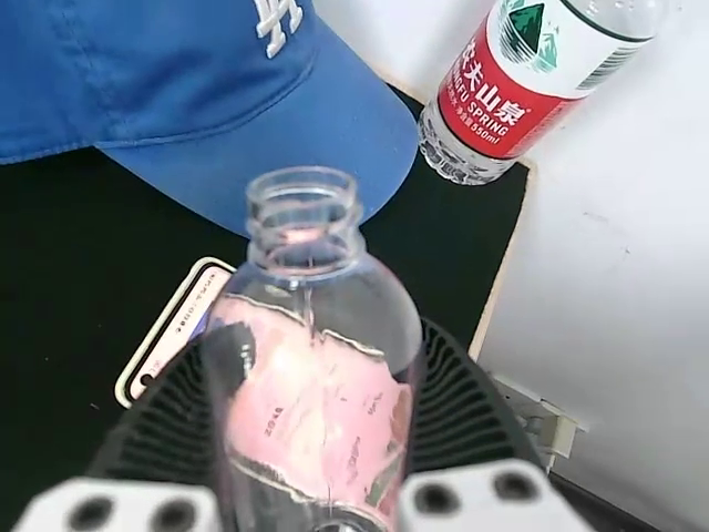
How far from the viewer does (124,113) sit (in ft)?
0.68

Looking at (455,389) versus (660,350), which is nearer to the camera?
(455,389)

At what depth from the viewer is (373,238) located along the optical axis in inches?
10.44

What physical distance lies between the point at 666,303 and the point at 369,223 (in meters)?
0.29

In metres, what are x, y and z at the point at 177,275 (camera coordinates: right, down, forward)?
(-0.078, 0.007, 0.232)

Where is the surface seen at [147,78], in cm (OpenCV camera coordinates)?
(-7.7, -7.0, 19.4)

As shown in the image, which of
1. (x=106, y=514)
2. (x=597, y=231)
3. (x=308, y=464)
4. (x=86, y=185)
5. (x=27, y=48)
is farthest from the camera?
(x=597, y=231)

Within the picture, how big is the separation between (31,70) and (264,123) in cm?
9.1

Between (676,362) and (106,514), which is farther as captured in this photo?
(676,362)

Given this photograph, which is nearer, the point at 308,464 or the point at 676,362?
the point at 308,464

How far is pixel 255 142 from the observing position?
233 millimetres

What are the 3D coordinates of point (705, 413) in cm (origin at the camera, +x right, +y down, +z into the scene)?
(35.9, 15.5, 50.5)

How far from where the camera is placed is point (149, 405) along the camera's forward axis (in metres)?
0.10

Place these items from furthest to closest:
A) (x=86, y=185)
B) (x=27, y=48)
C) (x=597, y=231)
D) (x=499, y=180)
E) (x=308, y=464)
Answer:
(x=597, y=231), (x=499, y=180), (x=86, y=185), (x=27, y=48), (x=308, y=464)

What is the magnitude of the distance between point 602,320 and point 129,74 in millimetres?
447

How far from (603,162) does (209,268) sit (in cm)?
26.5

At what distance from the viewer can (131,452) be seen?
0.285ft

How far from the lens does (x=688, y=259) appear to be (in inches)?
14.49

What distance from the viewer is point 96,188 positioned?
23.5 cm

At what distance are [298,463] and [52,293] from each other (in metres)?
0.17

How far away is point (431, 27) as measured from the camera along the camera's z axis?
297 mm

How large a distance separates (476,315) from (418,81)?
0.16 m

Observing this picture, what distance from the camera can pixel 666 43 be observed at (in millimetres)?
264
